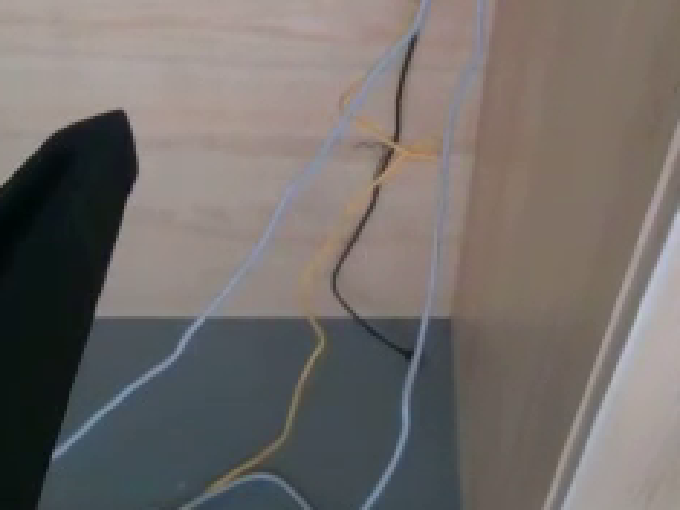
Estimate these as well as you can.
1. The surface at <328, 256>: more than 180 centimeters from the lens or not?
Nope
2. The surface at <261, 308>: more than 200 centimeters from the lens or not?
Nope
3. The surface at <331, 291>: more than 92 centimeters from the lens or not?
Yep
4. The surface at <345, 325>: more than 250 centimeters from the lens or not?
Nope
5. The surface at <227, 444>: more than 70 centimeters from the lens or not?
Yep
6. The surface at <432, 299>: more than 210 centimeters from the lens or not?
Nope
